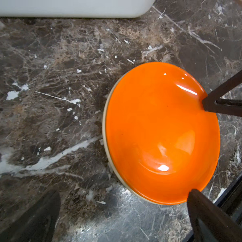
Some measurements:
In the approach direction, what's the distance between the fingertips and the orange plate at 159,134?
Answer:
Approximately 79 millimetres
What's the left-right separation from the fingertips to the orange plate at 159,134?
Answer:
Right: 46 millimetres
